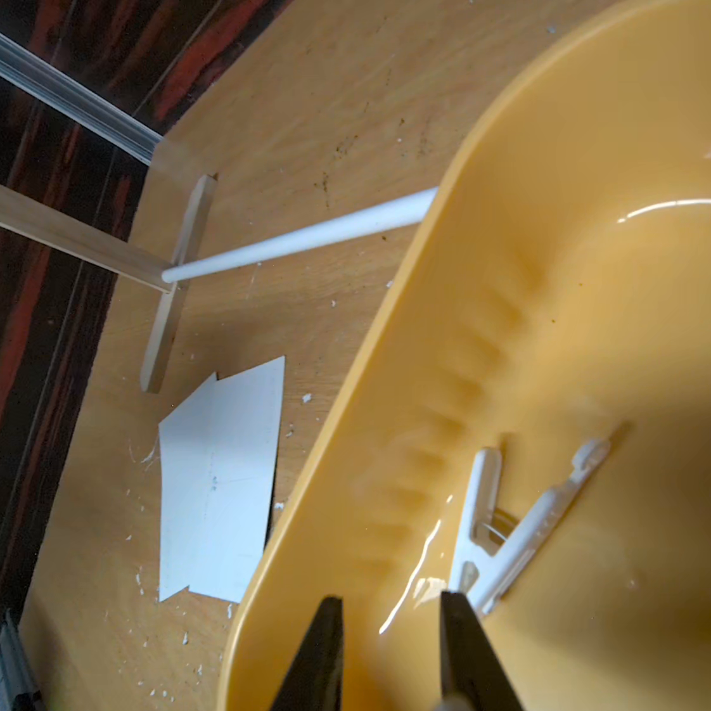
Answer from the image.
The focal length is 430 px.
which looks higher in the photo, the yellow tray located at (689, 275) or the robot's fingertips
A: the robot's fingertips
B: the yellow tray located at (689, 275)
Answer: B: the yellow tray located at (689, 275)
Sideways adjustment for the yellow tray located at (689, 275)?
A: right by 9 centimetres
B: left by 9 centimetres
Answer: A: right by 9 centimetres
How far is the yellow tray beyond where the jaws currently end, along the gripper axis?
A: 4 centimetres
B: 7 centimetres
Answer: B: 7 centimetres
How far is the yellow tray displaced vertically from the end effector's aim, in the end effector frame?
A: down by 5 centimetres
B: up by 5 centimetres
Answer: B: up by 5 centimetres
